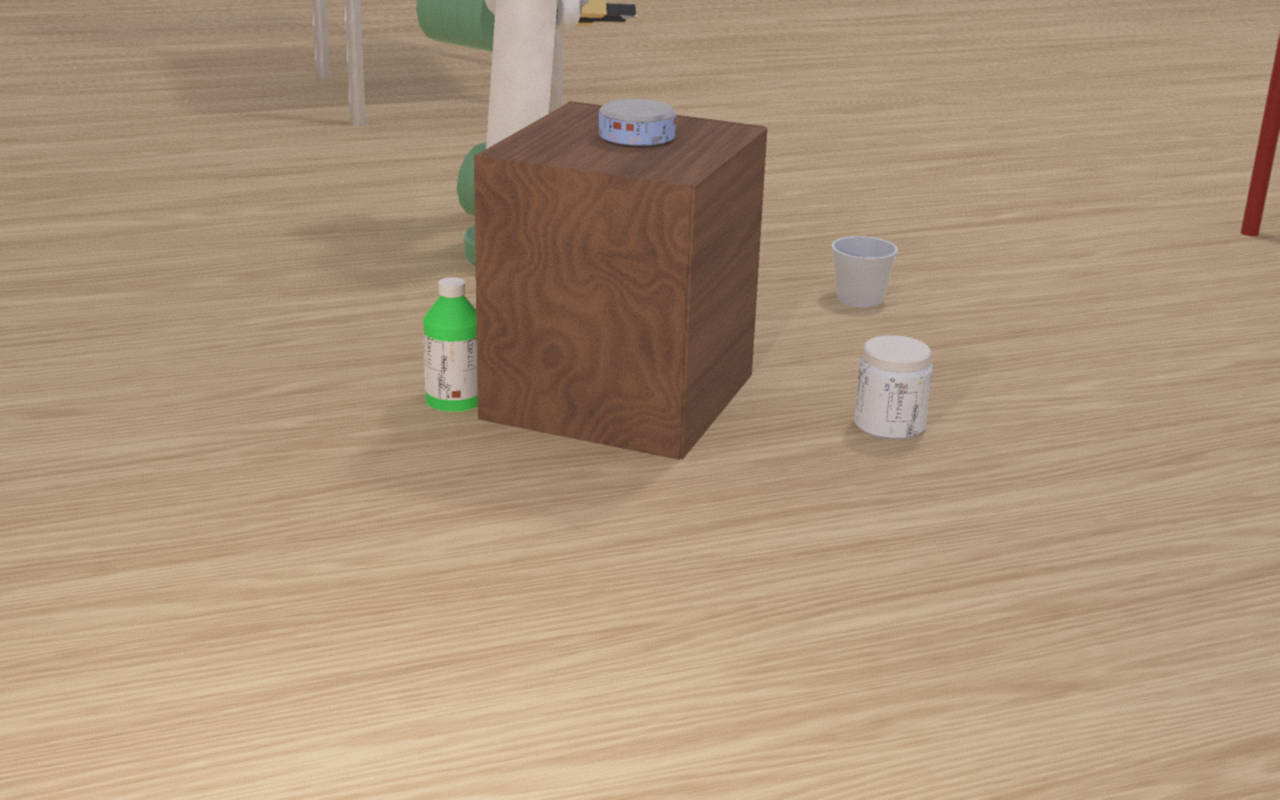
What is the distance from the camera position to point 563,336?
176.4 centimetres

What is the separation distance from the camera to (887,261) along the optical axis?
2.17 meters

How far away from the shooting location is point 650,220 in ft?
5.48

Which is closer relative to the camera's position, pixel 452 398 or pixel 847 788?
pixel 847 788

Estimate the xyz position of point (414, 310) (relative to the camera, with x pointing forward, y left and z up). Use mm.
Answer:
(2147, 301, 120)

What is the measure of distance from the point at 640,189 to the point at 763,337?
0.48 meters

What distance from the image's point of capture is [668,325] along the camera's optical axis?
1.71m

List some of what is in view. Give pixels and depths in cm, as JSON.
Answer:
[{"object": "can", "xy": [637, 123], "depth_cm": 174.5}, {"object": "cup", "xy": [862, 269], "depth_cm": 217.0}]

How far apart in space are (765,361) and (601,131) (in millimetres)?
405

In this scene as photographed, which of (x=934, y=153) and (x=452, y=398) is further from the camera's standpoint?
(x=934, y=153)

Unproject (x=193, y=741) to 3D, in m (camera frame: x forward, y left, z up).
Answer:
(1.295, 0.360, -0.275)

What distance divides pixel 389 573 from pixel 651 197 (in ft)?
1.54

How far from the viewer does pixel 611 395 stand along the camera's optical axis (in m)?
1.77

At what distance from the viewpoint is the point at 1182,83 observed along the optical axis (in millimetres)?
3449

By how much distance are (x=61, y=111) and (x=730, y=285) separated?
1.71m

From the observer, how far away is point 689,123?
1860 millimetres

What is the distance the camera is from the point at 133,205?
2.51 meters

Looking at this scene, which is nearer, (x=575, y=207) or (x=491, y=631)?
(x=491, y=631)
